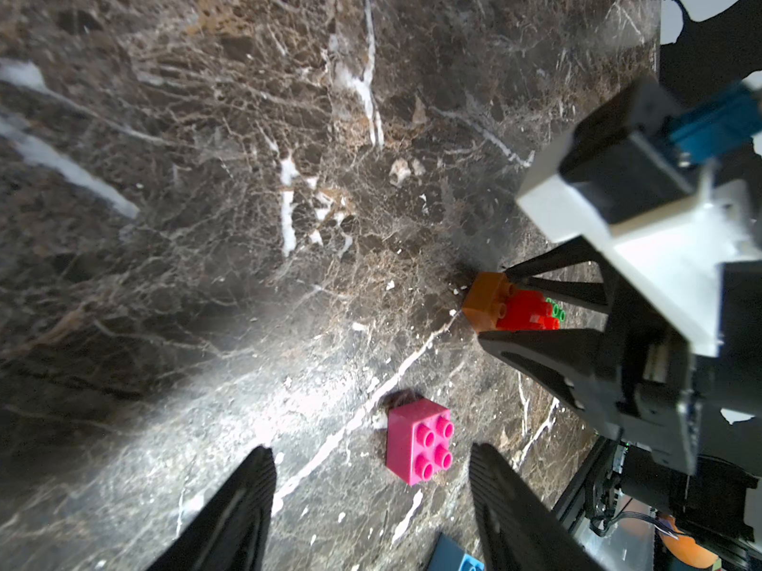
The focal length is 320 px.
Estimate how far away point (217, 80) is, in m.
0.118
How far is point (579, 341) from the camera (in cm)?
15.0
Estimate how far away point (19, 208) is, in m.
0.089
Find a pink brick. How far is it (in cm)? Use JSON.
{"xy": [421, 427], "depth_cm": 17.1}
